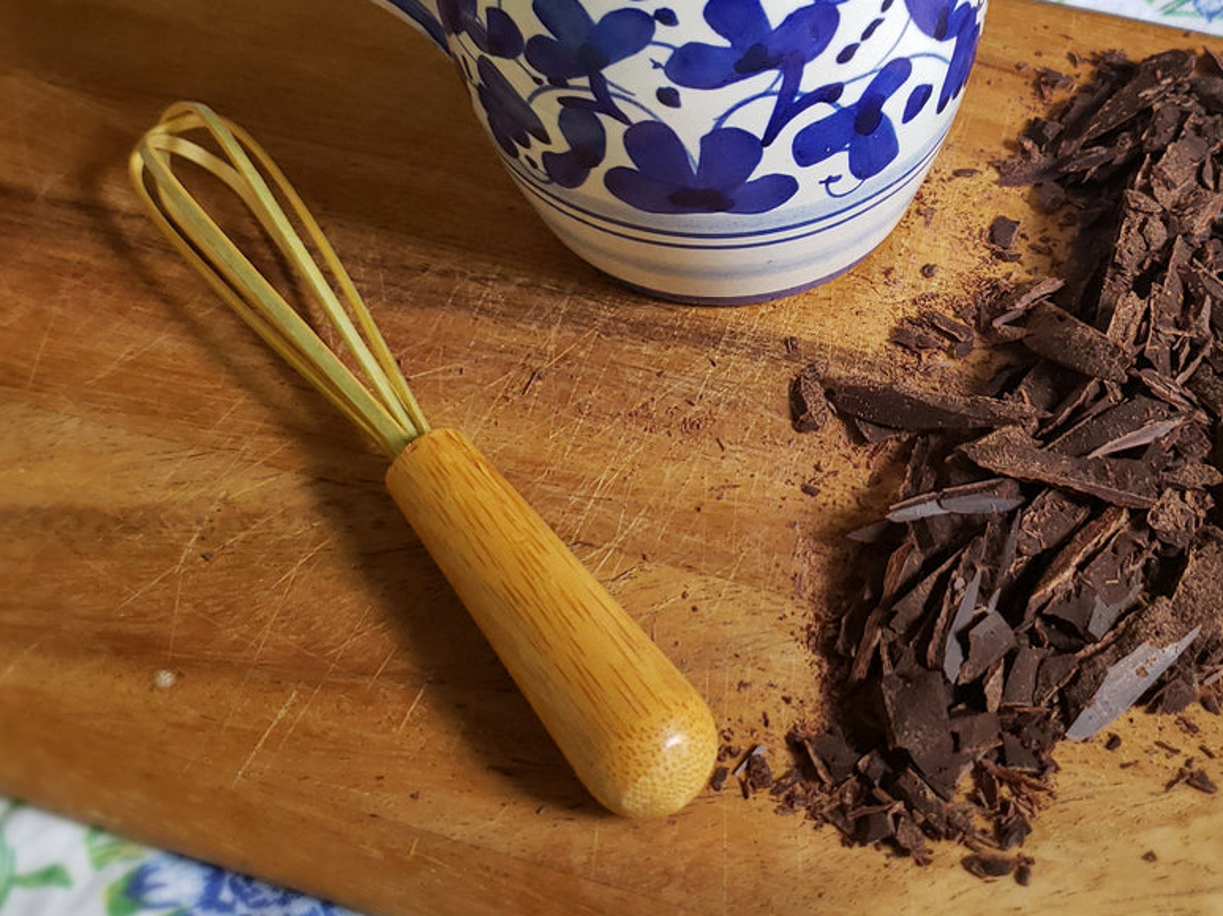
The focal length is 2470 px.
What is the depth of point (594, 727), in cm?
35.0
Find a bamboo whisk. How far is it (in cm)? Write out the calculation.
Location: (446, 485)
Edges: (160, 123), (686, 796)
Apparent size = sqrt((686 - 160)^2 + (796 - 123)^2) = 854 px
Actual size: about 12.9 cm
Distance = focal length * actual size / apparent size = 2470 * 12.9 / 854 = 37.3 cm
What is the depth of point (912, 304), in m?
0.424
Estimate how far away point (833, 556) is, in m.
0.389
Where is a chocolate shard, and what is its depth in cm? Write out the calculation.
Location: (917, 406)
Edges: (825, 395), (1029, 417)
Apparent size = sqrt((1029 - 825)^2 + (417 - 395)^2) = 205 px
Actual size: about 3.3 cm
Distance = focal length * actual size / apparent size = 2470 * 3.3 / 205 = 39.8 cm
